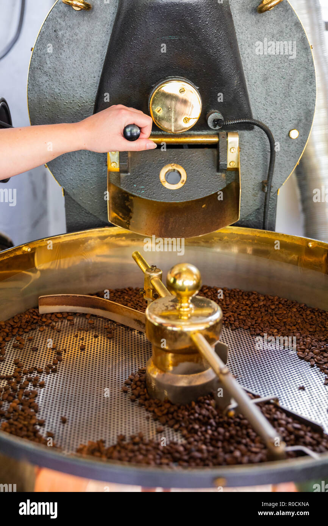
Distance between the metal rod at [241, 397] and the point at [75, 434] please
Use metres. About 0.262 m.
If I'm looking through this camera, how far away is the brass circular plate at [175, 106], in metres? About 1.154 m.
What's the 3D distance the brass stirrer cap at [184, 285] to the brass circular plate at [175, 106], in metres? About 0.389 m.
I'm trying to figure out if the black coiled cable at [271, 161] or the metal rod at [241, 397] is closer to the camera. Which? The metal rod.
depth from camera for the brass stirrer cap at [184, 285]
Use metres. About 0.900 m.
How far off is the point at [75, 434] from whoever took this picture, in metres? About 0.924 m.
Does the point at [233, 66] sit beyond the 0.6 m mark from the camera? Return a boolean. True
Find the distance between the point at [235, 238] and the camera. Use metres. About 1.293 m.
